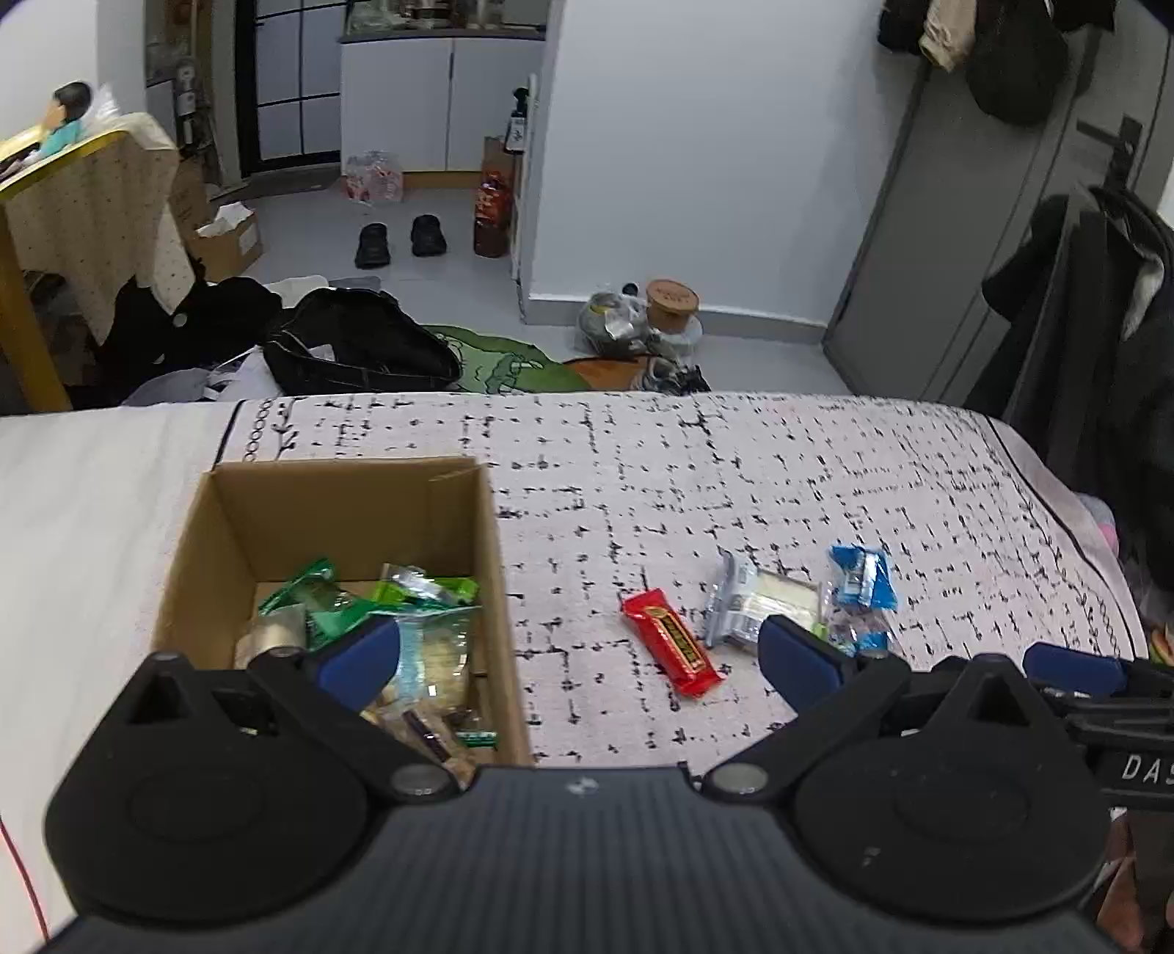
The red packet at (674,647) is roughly 2.6 centimetres across.
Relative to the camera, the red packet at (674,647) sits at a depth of 30.2 centimetres.
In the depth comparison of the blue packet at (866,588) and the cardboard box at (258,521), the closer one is the cardboard box.
